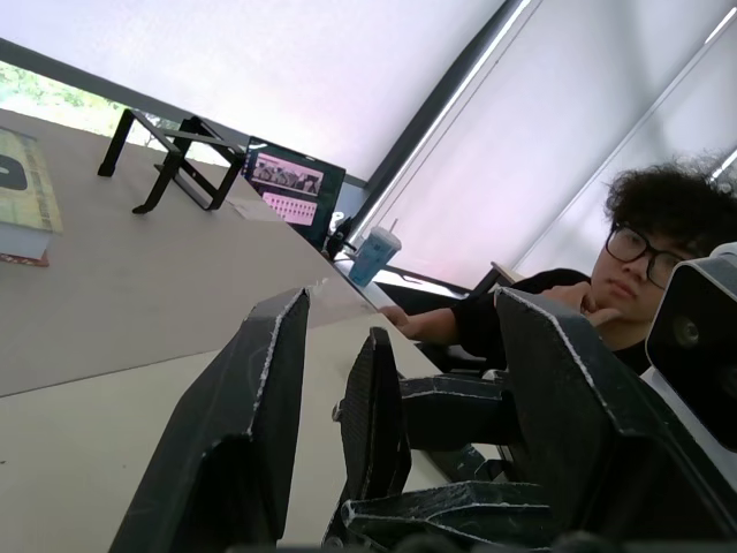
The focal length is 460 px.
> Please tell me the depth of point (654, 492) as seen from the camera.
6.1 centimetres
> Work out how far point (598, 479) is from the camera's viewpoint.
6.5 centimetres
> Is point (189, 202) further away from the camera than point (373, 406)?
yes
